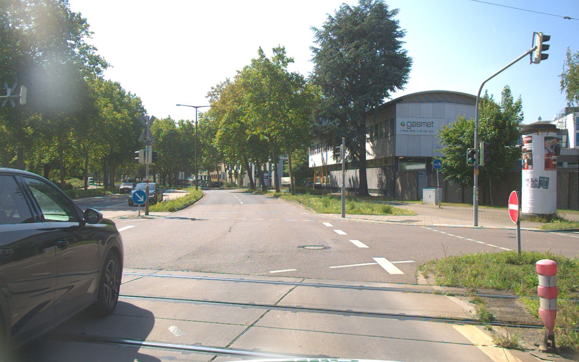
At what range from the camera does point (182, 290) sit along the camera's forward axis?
7030mm

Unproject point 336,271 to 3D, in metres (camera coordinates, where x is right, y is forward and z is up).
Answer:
(0.73, 8.41, -1.54)

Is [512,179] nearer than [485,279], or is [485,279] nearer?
[485,279]

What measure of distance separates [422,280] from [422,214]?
53.5ft

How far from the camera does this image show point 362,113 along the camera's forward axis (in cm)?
4387

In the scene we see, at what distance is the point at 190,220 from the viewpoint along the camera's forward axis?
60.9 ft

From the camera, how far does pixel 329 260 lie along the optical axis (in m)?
9.36

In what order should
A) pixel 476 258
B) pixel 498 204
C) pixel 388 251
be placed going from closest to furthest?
pixel 476 258 → pixel 388 251 → pixel 498 204

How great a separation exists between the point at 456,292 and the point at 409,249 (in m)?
4.10

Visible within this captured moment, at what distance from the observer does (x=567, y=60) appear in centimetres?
2616

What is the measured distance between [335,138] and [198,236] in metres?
31.6

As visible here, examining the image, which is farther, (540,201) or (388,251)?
(540,201)

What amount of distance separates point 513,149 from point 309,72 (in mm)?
20080

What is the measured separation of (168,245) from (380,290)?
5.76 metres

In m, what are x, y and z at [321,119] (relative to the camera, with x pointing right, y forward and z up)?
(2.62, 46.58, 5.38)

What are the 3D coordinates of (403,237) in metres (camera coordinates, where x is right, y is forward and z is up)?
(3.01, 13.45, -1.57)

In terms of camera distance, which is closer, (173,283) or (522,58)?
(173,283)

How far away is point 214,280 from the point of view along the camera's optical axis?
25.4 feet

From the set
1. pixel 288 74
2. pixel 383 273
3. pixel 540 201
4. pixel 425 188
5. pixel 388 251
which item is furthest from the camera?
pixel 288 74

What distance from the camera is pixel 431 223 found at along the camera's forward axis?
1835cm

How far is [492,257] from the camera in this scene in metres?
9.33

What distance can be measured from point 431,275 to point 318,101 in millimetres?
40000

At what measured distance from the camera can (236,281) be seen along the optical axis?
7.62 meters
